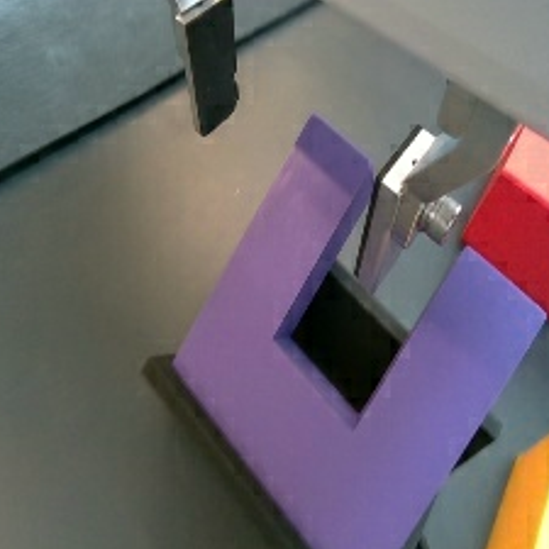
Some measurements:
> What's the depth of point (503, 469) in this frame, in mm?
Relative to the camera, point (503, 469) sits at a depth of 201 mm.
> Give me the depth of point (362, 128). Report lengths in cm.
Point (362, 128) sits 31.3 cm from the camera.
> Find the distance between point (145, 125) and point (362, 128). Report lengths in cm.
Measured point to point, point (145, 125) and point (362, 128) are 17.2 cm apart.
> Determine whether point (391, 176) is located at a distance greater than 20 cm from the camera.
nope
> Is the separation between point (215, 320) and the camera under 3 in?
nope
